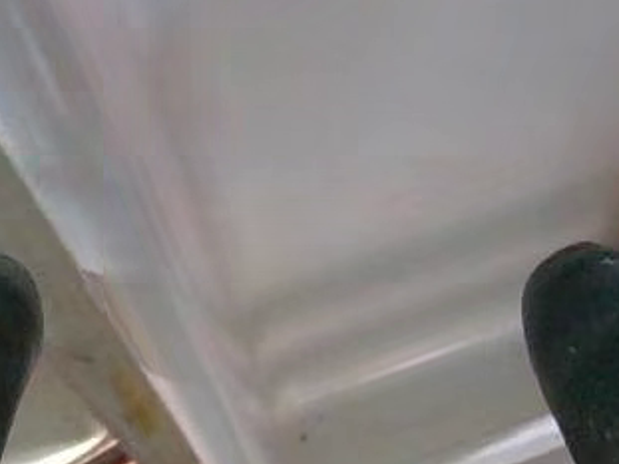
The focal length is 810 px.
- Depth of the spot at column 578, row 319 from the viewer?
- 3.6 inches.
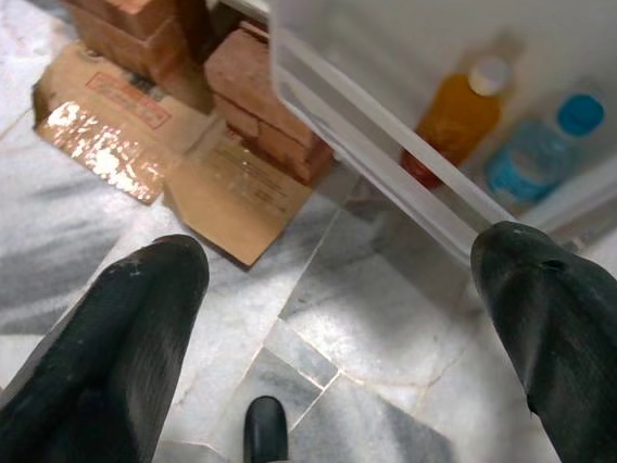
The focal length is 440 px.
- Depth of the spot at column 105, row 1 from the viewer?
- 28.2 inches.
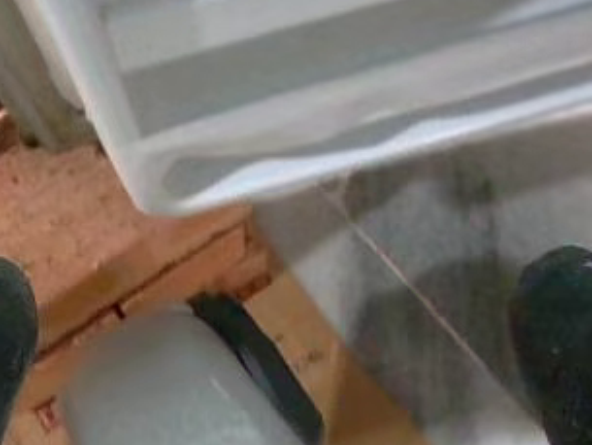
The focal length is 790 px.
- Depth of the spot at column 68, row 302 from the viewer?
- 15.9 inches.
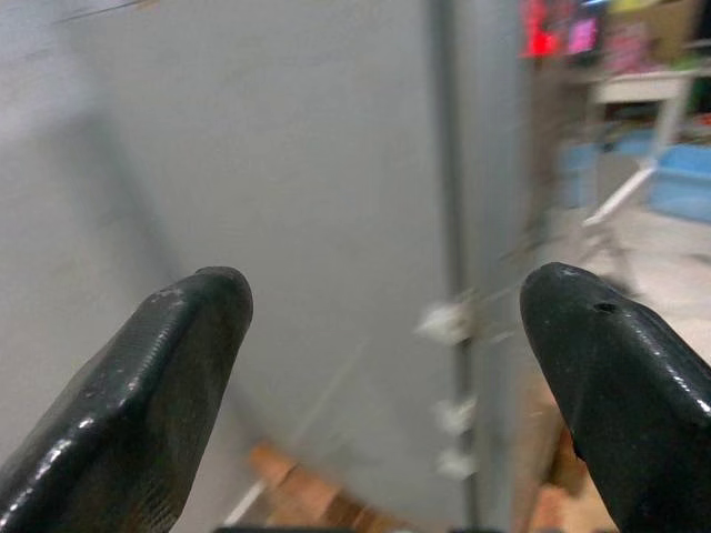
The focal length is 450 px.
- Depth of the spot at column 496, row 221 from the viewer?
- 11.6 inches.
